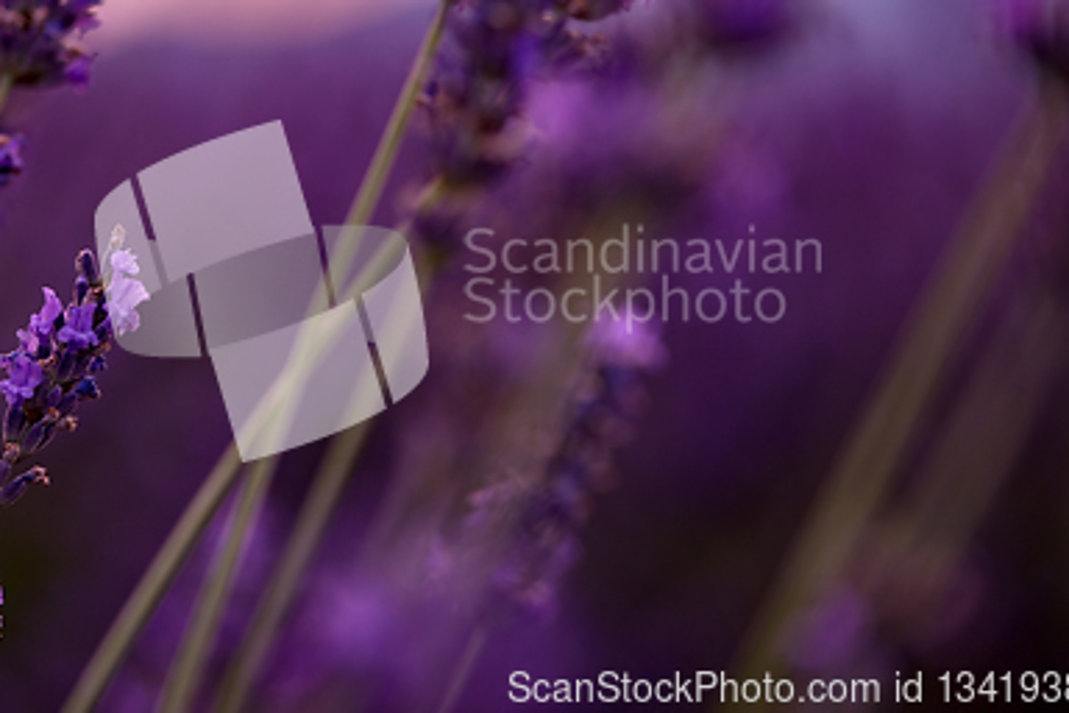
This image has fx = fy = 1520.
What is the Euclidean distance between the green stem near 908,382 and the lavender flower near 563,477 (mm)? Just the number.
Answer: 114
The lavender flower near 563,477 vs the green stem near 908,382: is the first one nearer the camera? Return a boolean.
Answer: True
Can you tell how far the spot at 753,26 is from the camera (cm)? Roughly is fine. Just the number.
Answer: 39
